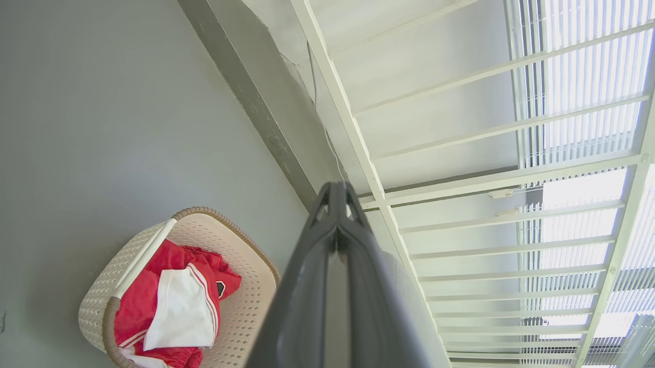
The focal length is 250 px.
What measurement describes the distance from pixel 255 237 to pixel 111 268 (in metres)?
0.35

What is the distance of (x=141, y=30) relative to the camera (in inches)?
19.99

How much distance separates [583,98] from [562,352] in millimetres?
1434

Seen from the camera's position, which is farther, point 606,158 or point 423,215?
point 423,215

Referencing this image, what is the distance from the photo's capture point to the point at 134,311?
1.131 ft

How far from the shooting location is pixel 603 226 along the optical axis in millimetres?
904

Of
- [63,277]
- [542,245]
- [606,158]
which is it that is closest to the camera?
[63,277]

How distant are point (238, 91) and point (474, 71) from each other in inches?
28.64

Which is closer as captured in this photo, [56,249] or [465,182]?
[56,249]

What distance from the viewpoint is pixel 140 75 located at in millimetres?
487

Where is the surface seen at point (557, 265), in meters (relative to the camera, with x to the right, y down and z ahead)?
(1.020, 0.395, 1.063)

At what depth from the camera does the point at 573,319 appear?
117.6cm

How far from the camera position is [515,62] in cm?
70.5

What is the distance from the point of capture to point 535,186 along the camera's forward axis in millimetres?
902

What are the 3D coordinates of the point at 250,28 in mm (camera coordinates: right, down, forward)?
(-232, -450, 748)

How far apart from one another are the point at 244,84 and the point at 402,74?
1.711ft

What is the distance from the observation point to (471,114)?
2.790 feet

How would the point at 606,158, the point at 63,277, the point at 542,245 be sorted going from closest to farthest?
the point at 63,277 < the point at 606,158 < the point at 542,245

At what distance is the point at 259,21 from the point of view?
31.37 inches

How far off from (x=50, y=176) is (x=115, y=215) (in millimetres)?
103

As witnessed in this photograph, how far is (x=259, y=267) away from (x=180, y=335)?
0.17 metres

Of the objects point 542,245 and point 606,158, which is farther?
point 542,245

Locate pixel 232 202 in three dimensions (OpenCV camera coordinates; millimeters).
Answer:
(-240, 66, 632)
